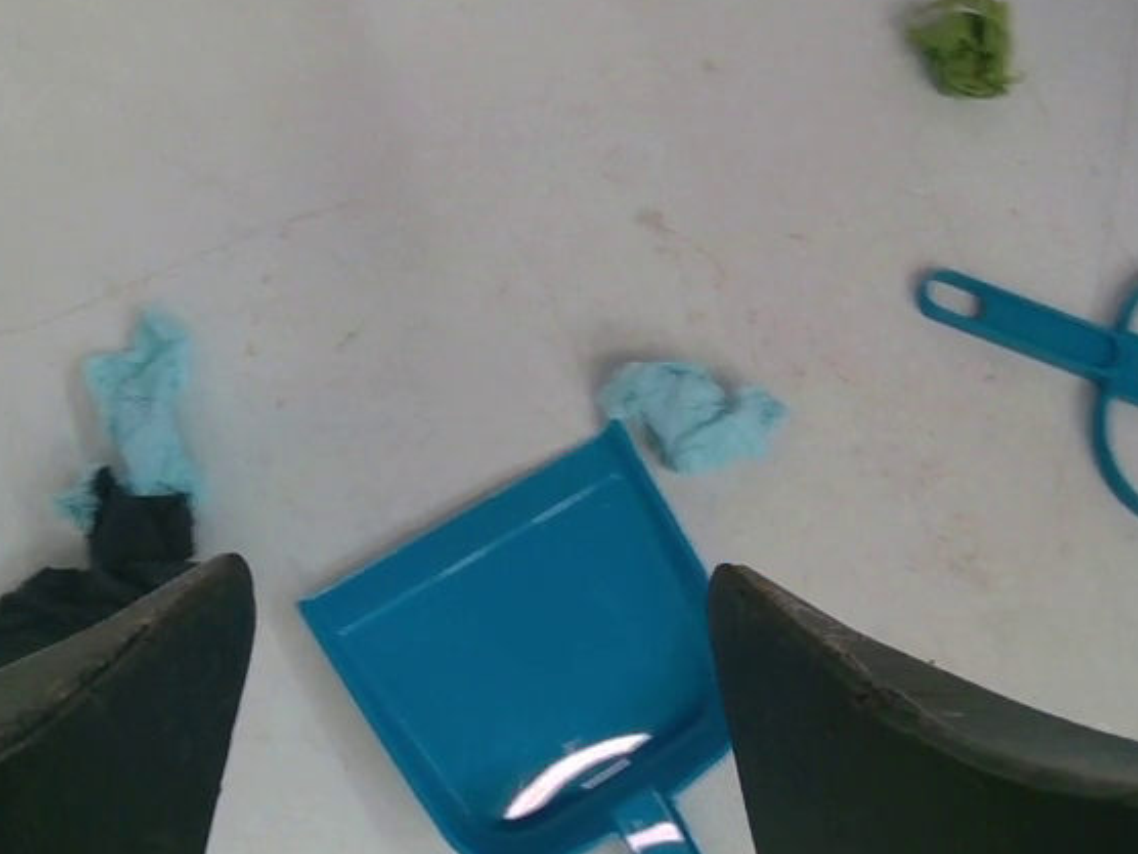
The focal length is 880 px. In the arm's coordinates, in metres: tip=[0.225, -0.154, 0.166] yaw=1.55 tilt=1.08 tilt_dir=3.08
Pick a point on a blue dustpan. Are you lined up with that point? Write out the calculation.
Blue dustpan: pixel (512, 635)
Where the gripper would land, going straight down: (450, 620)
Offset right in the picture ~ 0.021 m
Offset up in the picture ~ -0.006 m
Picture right, in the arm's axes = (cos(yaw), sin(yaw)) = (cos(1.55), sin(1.55)) = (0.021, 1.000)
Picture up, in the arm's axes = (-sin(yaw), cos(yaw)) = (-1.000, 0.021)
Move = offset right * picture right + offset up * picture up = 0.021 * (0.021, 1.000) + (-0.006) * (-1.000, 0.021) = (0.006, 0.021) m
Target = tip + move = (0.225, -0.154) + (0.006, 0.021) = (0.231, -0.133) m
Distance to move = sqrt(0.006**2 + 0.021**2) = 0.022 m
Lined up (within 0.02 m)? 0.022 >= 0.02, so no
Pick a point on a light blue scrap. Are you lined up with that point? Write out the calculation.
Light blue scrap: pixel (711, 427)
Where the gripper would land, going straight down: (450, 620)
Offset right in the picture ~ 0.087 m
Offset up in the picture ~ 0.062 m
Picture right, in the arm's axes = (cos(yaw), sin(yaw)) = (cos(1.55), sin(1.55)) = (0.021, 1.000)
Picture up, in the arm's axes = (-sin(yaw), cos(yaw)) = (-1.000, 0.021)
Move = offset right * picture right + offset up * picture up = 0.087 * (0.021, 1.000) + 0.062 * (-1.000, 0.021) = (-0.060, 0.088) m
Target = tip + move = (0.225, -0.154) + (-0.060, 0.088) = (0.165, -0.066) m
Distance to move = sqrt((-0.060)**2 + 0.088**2) = 0.107 m
Lined up (within 0.02 m)? 0.107 >= 0.02, so no
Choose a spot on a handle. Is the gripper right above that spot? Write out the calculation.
Handle: pixel (649, 826)
Where the gripper would land, going straight down: (450, 620)
Offset right in the picture ~ 0.062 m
Offset up in the picture ~ -0.066 m
Picture right, in the arm's axes = (cos(yaw), sin(yaw)) = (cos(1.55), sin(1.55)) = (0.021, 1.000)
Picture up, in the arm's axes = (-sin(yaw), cos(yaw)) = (-1.000, 0.021)
Move = offset right * picture right + offset up * picture up = 0.062 * (0.021, 1.000) + (-0.066) * (-1.000, 0.021) = (0.067, 0.061) m
Target = tip + move = (0.225, -0.154) + (0.067, 0.061) = (0.292, -0.093) m
Distance to move = sqrt(0.067**2 + 0.061**2) = 0.091 m
Lined up (within 0.02 m)? 0.091 >= 0.02, so no
